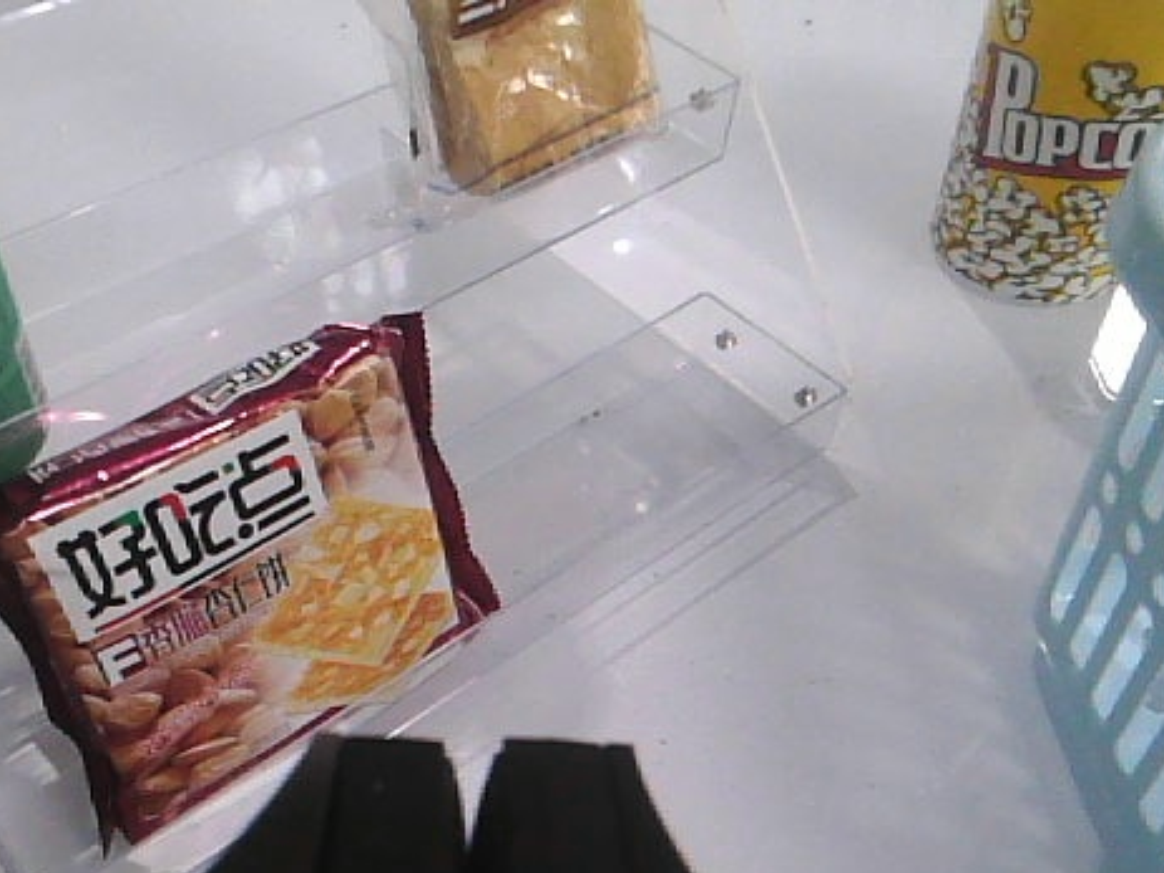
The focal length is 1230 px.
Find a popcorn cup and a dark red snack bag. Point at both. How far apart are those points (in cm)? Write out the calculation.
Popcorn cup: pixel (1072, 81), depth ≈ 48.4 cm
Dark red snack bag: pixel (217, 577), depth ≈ 34.6 cm
Difference across the image ≈ 35.9 cm
Depth difference = 48.4 - 34.6 = 13.8 cm
Total distance = √(difference across the image² + depth difference²) = √(35.9² + 13.8²) = 38.5 cm
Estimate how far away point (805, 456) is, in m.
0.505
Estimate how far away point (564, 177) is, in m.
0.434
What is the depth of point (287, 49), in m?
0.709
